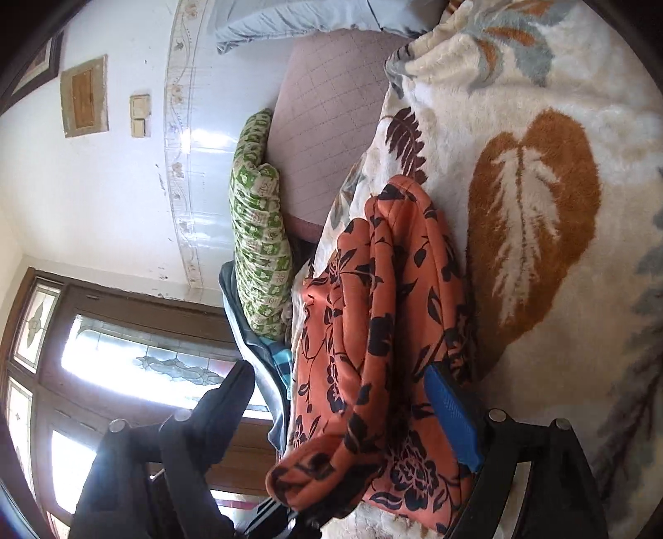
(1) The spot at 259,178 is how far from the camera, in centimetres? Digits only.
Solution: 44.0
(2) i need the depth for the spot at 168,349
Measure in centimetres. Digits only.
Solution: 114.2
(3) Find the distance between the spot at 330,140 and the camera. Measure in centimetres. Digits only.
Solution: 40.0
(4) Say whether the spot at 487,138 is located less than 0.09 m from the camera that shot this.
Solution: No.
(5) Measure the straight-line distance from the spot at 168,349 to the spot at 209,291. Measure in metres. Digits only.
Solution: 0.427
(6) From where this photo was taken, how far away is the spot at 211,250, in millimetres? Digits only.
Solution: 1103
